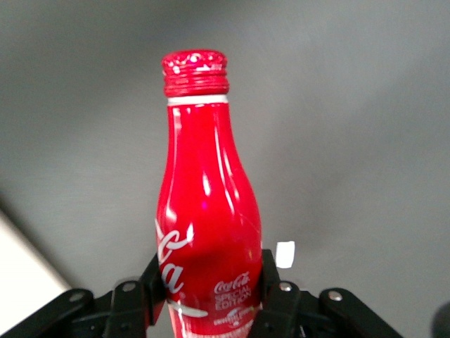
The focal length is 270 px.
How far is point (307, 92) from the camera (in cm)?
25.1
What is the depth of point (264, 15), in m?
0.240
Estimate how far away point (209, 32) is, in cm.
24.3
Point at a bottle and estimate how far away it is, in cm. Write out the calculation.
Location: (207, 221)
Edge pixels: (159, 193), (253, 193)
Apparent size = 253 − 159 = 94 px
Physical size ≈ 4.0 cm
Depth = focal length × physical size ÷ apparent size = 270 × 4.0 ÷ 94 = 11.5 cm
